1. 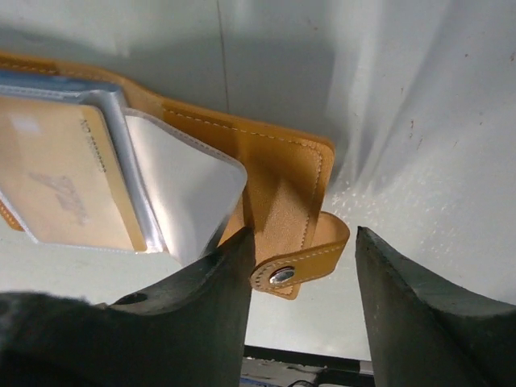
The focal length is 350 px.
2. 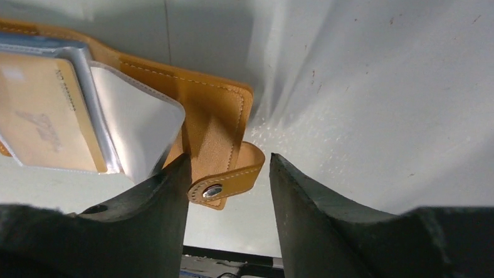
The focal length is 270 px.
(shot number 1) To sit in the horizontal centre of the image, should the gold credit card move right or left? Right.
